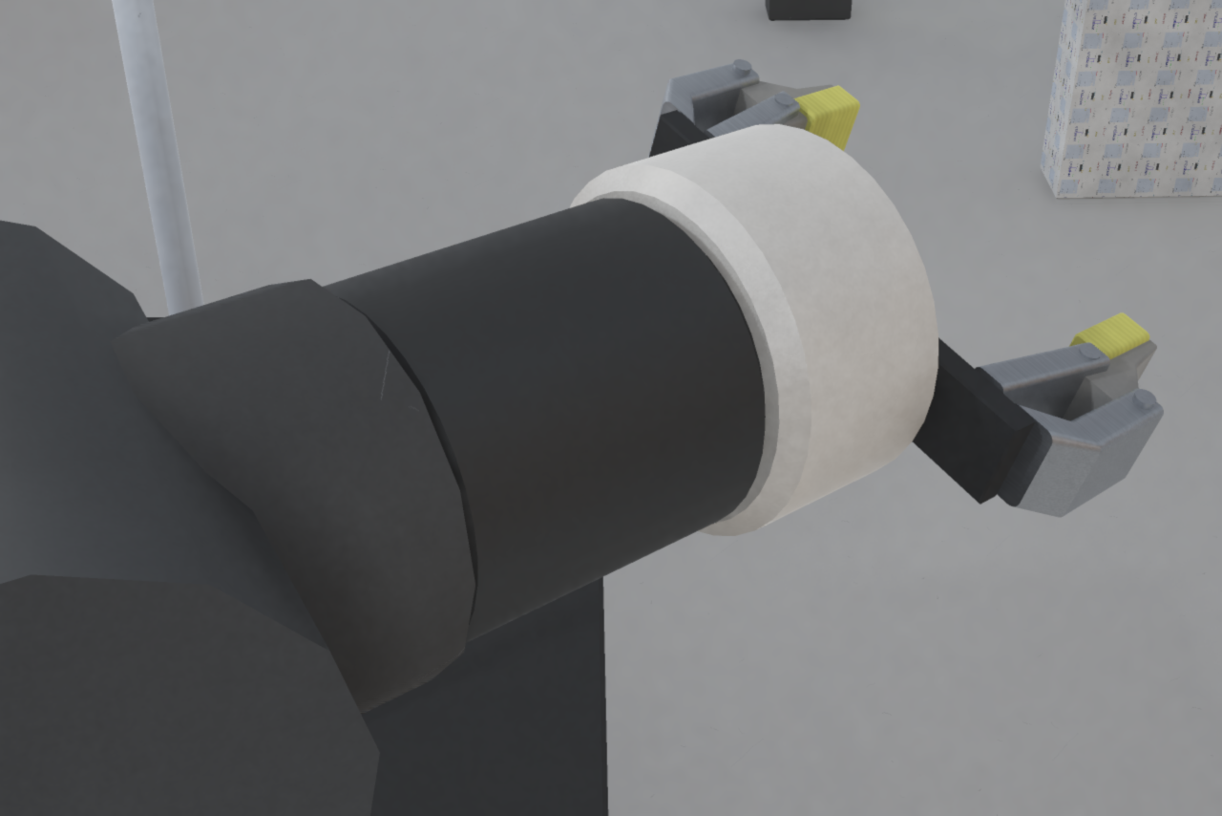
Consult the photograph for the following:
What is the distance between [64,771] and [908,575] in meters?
1.477

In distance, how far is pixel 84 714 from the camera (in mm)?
205

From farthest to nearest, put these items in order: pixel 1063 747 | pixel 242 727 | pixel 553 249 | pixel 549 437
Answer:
1. pixel 1063 747
2. pixel 553 249
3. pixel 549 437
4. pixel 242 727

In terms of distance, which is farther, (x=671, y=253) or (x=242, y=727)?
(x=671, y=253)

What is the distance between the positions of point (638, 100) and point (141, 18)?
218.9 cm

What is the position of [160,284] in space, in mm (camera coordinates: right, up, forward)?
(-571, 157, 2119)

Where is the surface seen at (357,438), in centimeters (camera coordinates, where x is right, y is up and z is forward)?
(-3.9, -0.5, 25.5)

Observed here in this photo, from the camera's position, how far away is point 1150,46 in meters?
2.167

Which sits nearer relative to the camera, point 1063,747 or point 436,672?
point 436,672

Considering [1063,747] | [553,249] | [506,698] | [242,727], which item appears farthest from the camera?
[1063,747]

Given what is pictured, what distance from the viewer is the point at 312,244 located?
220.3cm

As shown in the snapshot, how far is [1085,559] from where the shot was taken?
1655 millimetres

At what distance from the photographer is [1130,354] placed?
352 mm

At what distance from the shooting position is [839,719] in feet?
4.836

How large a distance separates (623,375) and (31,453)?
10.5cm

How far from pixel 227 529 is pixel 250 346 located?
4.1cm

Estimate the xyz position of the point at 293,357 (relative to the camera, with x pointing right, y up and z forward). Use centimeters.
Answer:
(-4.9, 0.8, 25.9)

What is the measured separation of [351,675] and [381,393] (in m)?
0.044

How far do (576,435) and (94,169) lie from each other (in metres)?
2.263

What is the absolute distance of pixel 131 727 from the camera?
21.0 centimetres

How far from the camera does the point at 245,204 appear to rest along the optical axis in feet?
7.545

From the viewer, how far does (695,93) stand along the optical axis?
0.387 m
